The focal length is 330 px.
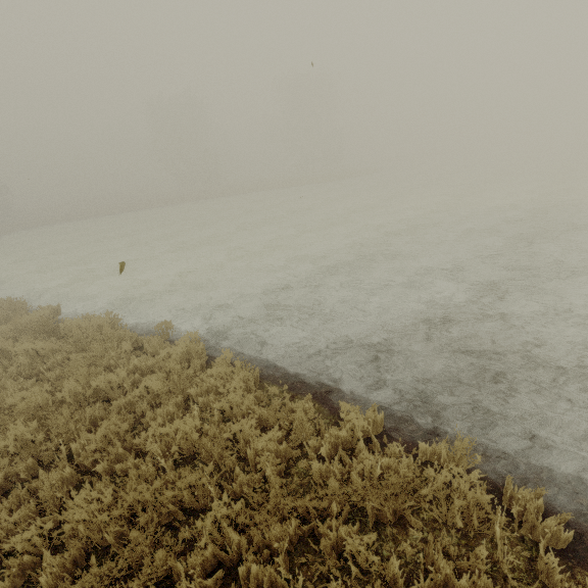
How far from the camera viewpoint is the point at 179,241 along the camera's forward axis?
22626 mm

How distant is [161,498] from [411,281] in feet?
27.5

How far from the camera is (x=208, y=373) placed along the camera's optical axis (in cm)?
589

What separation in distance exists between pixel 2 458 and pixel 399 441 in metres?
6.01

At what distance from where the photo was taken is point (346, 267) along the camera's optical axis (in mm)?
11734

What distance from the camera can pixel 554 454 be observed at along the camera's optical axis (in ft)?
13.0

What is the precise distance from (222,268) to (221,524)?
11.6m

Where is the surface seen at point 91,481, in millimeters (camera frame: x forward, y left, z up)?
(4513, 2789, -2590)

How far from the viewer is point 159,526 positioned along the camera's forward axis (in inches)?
136

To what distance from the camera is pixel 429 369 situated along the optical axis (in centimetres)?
584

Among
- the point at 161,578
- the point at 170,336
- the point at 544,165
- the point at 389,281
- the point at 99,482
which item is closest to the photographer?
the point at 161,578

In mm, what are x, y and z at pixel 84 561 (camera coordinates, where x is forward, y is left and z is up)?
(3489, 2251, -2886)

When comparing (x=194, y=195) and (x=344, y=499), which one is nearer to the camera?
(x=344, y=499)

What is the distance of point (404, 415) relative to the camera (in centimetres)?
486

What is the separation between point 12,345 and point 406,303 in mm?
9598

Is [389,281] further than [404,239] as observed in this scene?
No

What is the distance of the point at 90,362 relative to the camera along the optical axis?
6972 millimetres

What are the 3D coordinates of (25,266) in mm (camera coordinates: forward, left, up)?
(20638, 16439, 1624)

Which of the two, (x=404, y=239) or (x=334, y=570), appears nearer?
(x=334, y=570)

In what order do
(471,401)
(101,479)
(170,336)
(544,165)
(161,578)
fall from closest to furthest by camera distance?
1. (161,578)
2. (101,479)
3. (471,401)
4. (170,336)
5. (544,165)
